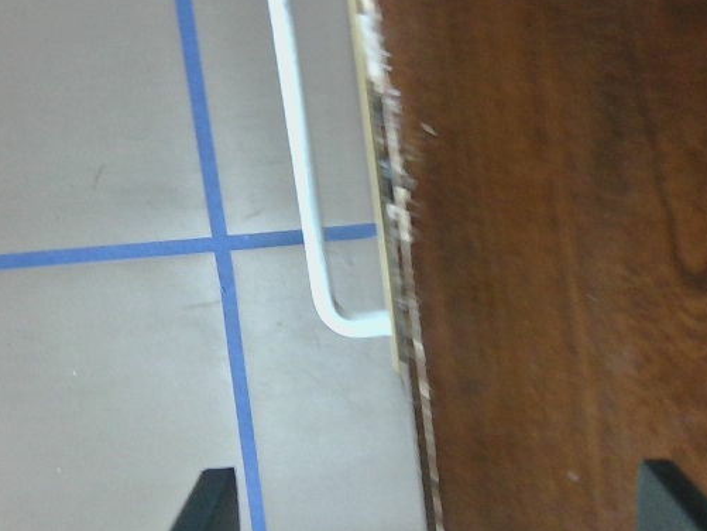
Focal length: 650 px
| camera proximity the spot at pixel column 515, row 68 vs the spot at pixel column 322, row 507 | The spot at pixel column 515, row 68 |
| the spot at pixel column 594, row 28 range from camera | 0.204 meters |
| the spot at pixel column 24, row 304 distance from lens | 0.443 meters |
| the spot at pixel column 105, row 261 depth (from camera) | 0.437 meters |
| lens-to-spot at pixel column 208, row 273 distance | 0.439 meters |
